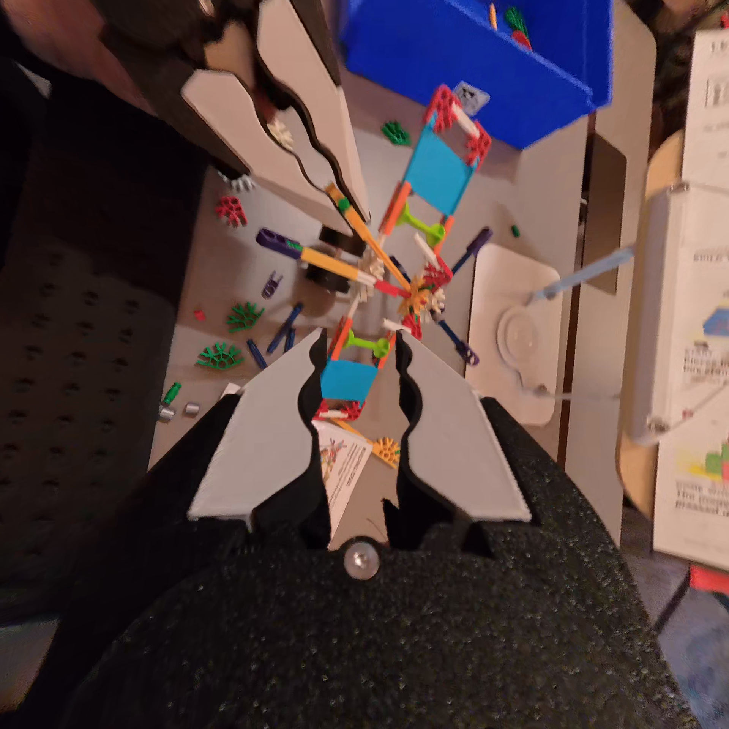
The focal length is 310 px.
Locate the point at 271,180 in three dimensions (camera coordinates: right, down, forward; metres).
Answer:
(-0.050, -0.099, 0.164)

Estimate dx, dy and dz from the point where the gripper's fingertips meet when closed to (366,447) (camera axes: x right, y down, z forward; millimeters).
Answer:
(1, 97, 151)

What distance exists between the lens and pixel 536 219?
1.431ft

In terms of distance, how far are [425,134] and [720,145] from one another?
0.829ft

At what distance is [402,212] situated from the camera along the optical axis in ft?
0.746

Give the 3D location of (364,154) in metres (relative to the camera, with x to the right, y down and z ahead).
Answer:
(0.000, -0.224, 0.327)

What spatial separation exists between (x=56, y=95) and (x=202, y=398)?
0.231m

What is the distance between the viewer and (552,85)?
31.7 cm

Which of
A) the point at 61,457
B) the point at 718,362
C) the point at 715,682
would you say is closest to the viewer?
the point at 61,457

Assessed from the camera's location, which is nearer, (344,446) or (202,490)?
(202,490)

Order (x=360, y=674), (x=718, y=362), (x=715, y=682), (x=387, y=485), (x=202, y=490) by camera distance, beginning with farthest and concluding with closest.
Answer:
(x=715, y=682) → (x=387, y=485) → (x=718, y=362) → (x=202, y=490) → (x=360, y=674)

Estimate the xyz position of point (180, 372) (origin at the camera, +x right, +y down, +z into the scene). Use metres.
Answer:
(-0.152, 0.006, 0.253)

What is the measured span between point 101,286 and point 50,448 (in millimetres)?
115

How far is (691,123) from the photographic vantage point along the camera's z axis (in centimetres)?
26.0

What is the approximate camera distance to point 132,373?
0.735 ft

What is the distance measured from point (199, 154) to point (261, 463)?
28.6cm

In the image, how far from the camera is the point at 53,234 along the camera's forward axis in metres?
0.207

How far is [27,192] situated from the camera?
0.664 ft

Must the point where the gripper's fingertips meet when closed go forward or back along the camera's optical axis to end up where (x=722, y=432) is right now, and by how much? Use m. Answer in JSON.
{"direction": "forward", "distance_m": 0.072}

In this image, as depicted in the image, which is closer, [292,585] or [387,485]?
[292,585]

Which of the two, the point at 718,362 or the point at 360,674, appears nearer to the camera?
the point at 360,674

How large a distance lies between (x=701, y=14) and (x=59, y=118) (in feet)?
8.727

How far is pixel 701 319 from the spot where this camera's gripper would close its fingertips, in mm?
278

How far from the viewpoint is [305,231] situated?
299 millimetres

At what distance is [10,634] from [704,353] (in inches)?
21.16

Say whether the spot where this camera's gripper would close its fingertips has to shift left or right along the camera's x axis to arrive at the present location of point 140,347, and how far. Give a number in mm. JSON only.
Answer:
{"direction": "left", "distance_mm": 166}

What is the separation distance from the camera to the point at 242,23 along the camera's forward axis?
149 millimetres
